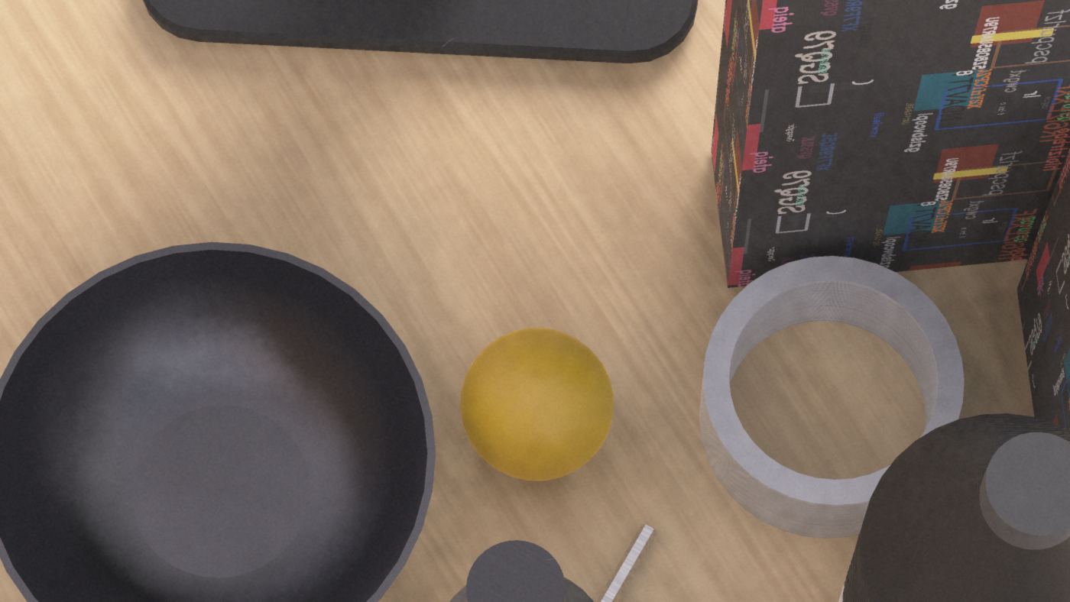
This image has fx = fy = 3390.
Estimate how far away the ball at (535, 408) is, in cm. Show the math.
Real size ≈ 5.6 cm
Edges: (533, 479), (539, 327)
Apparent size = √((539 − 533)² + (479 − 327)²) = 152 px
Distance = focal length × real size / apparent size = 3390 × 5.6 / 152 = 124.9 cm
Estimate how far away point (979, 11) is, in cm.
105.9
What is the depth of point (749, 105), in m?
1.119
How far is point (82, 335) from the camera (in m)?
1.258
